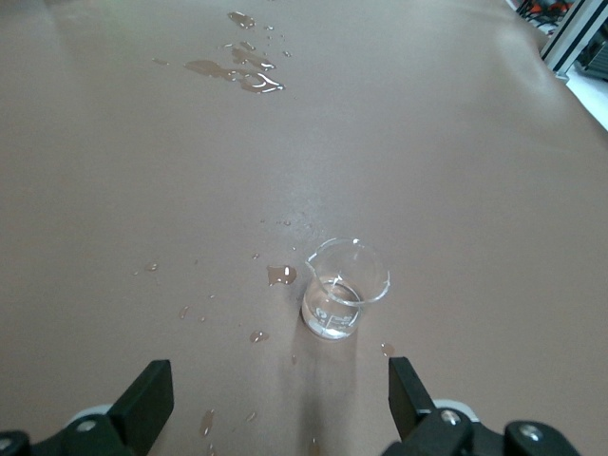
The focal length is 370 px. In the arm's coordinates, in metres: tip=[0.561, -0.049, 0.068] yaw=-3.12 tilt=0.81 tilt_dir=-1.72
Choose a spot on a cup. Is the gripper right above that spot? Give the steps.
Cup: pixel (351, 277)
Where the gripper would land: (265, 407)
Gap right in the image ~ 0.065 m
Gap up in the image ~ 0.099 m
Image right, in the arm's axes = (cos(yaw), sin(yaw)) = (cos(-3.12), sin(-3.12)) = (-1.000, -0.022)
Image up, in the arm's axes = (-sin(yaw), cos(yaw)) = (0.022, -1.000)
Move = gap right * image right + gap up * image up = 0.065 * (-1.000, -0.022) + 0.099 * (0.022, -1.000) = (-0.063, -0.100) m
New position = tip + move = (0.561, -0.049) + (-0.063, -0.100) = (0.498, -0.149) m
Length of the move = sqrt((-0.063)**2 + (-0.100)**2) = 0.118 m
Lined up (within 0.02 m)? 0.118 >= 0.02, so no
